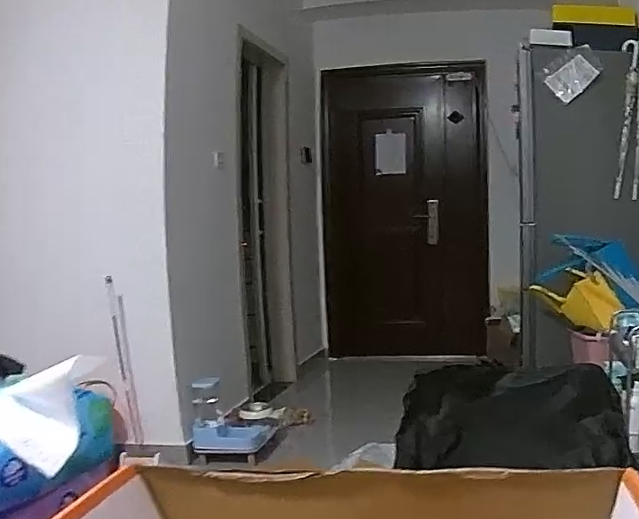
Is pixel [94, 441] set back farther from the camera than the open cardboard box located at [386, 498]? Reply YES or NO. YES
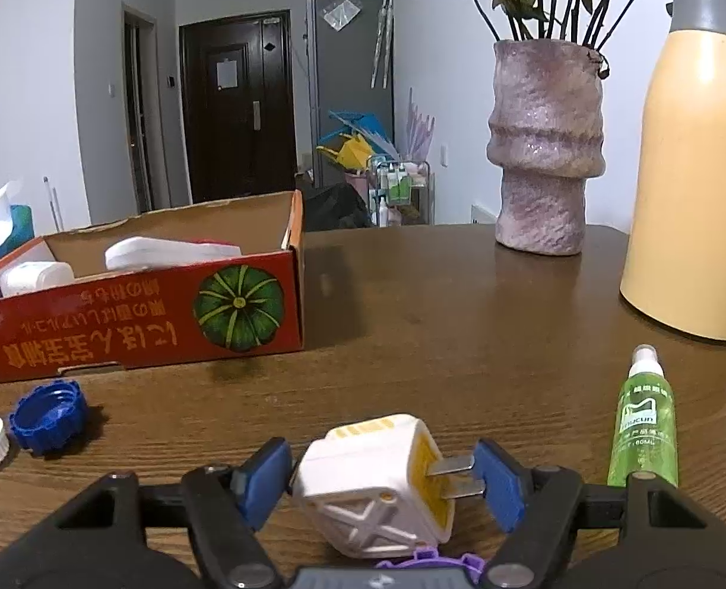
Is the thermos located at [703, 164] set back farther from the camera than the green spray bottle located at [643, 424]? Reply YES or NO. YES
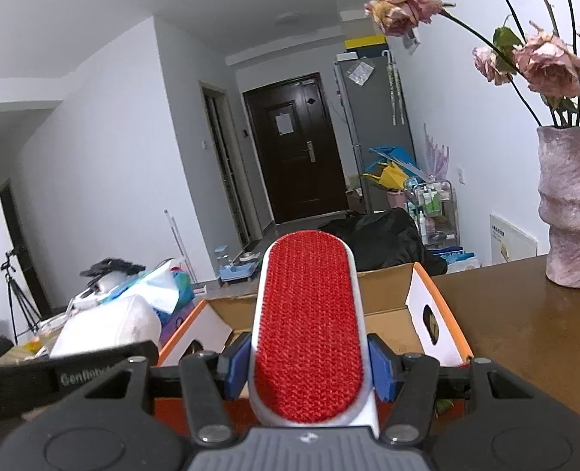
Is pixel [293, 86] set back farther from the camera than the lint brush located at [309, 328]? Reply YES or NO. YES
